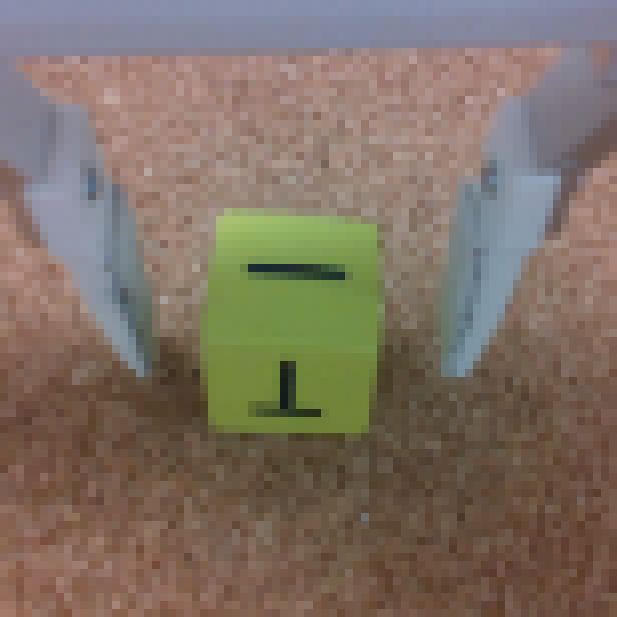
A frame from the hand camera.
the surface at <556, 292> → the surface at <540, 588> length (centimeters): 7.8
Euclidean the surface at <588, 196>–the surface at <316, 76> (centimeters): 9.1
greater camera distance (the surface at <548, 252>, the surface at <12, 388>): surface at <548, 252>
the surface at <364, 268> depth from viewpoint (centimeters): 17.0
